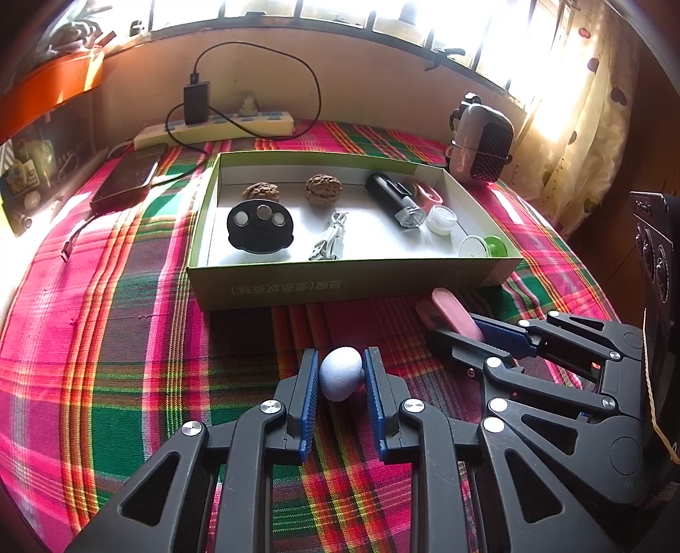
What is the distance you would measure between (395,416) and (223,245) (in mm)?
154

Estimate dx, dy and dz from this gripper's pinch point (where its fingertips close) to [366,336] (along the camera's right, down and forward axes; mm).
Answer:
(15, -8, 17)

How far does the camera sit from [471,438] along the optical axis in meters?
0.063

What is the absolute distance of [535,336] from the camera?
0.116 meters

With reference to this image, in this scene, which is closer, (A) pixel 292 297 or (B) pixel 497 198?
(A) pixel 292 297

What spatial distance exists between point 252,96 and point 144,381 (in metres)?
0.486

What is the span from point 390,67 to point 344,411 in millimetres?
574

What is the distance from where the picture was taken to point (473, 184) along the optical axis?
0.358 meters

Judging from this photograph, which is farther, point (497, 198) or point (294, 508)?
point (497, 198)

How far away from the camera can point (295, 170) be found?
0.743 feet

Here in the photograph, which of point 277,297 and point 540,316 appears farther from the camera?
point 540,316

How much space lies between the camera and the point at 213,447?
0.062m

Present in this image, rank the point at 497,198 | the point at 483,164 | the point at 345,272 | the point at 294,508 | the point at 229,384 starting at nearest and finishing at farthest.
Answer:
1. the point at 294,508
2. the point at 229,384
3. the point at 345,272
4. the point at 483,164
5. the point at 497,198

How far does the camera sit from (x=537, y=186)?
1.886 feet

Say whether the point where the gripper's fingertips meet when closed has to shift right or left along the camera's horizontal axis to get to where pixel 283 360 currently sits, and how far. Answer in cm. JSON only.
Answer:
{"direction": "left", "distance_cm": 2.9}

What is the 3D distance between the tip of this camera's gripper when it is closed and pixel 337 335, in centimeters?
1.7

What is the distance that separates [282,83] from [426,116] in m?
0.324

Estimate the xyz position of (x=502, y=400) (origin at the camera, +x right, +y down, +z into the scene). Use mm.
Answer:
(61, 42, 78)

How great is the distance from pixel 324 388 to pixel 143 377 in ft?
0.315

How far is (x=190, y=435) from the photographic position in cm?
6.0

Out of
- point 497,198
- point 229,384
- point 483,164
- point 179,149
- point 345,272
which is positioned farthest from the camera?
point 497,198

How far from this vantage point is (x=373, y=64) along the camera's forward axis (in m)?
0.369

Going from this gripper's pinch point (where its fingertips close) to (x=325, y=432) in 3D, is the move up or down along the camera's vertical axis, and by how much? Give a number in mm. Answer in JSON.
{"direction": "down", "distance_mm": 32}

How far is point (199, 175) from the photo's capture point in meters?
0.234

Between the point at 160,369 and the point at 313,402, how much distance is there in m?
0.087

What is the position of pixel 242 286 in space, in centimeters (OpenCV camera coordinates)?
(-4.9, -0.1, 12.6)

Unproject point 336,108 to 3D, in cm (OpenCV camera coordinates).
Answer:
(-0.6, -36.1, 43.3)
